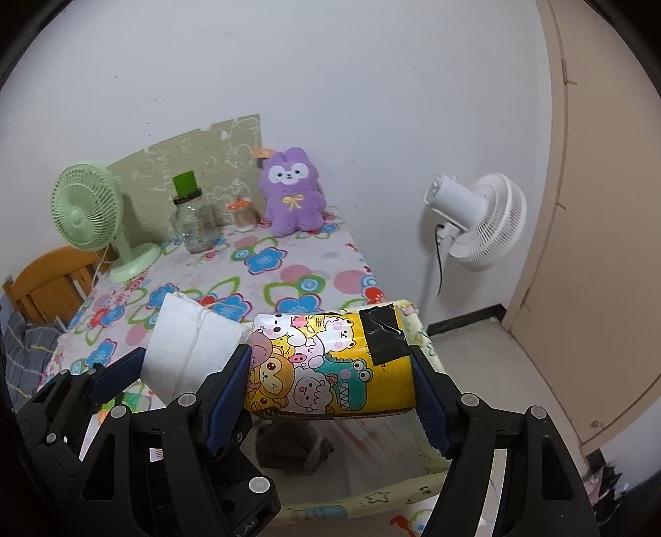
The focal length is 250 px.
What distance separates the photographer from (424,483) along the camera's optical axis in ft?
0.324

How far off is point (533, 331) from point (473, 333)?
1.079 feet

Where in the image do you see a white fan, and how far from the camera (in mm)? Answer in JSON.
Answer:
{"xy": [479, 219], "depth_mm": 557}

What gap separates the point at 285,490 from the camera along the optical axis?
0.164 metres

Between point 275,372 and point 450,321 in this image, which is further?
point 450,321

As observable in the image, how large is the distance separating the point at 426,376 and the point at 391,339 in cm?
2.5

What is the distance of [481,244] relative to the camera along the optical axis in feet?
1.754

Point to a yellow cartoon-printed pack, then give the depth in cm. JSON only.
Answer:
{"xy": [326, 368], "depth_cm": 10.1}

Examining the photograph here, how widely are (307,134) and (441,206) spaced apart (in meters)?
0.381

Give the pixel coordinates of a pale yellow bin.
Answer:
[429, 347]

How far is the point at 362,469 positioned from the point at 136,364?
19.4 centimetres

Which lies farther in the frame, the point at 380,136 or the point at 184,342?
the point at 380,136

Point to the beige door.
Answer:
[598, 207]

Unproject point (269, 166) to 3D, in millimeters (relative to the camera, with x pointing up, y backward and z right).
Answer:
(274, -543, -138)

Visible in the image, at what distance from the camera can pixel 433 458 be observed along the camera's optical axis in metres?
0.158

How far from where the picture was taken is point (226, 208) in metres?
0.635

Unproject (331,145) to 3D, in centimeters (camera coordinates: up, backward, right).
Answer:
(35.6, -59.1, 0.8)

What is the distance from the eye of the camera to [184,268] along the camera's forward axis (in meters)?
0.493

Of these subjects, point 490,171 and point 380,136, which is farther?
point 490,171

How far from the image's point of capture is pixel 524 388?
0.842 m

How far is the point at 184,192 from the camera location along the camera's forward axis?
18.31 inches
